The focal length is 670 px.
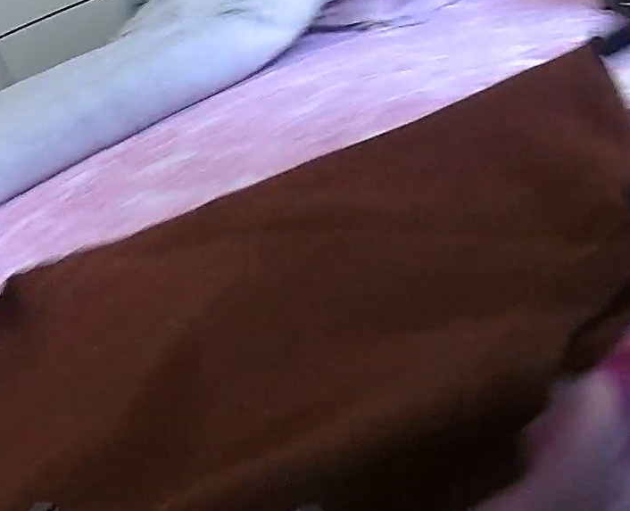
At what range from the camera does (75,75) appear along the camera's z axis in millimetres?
945

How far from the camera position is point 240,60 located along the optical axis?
99.8 cm

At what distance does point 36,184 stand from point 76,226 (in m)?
0.246

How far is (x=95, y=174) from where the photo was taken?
78.9 cm

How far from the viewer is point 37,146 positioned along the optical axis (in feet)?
2.703

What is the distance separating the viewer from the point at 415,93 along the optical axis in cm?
71.9

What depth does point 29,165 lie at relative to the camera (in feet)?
2.676

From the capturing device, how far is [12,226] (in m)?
0.715

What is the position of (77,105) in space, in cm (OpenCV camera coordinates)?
(-32.0, -21.6, 86.2)

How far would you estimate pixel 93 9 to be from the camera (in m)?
2.104

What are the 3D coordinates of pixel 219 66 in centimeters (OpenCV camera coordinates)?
(-13.6, -29.1, 97.5)

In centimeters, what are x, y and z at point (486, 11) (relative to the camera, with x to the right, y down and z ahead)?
(30.3, -41.6, 104.8)

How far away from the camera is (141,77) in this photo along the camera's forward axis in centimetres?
91.5
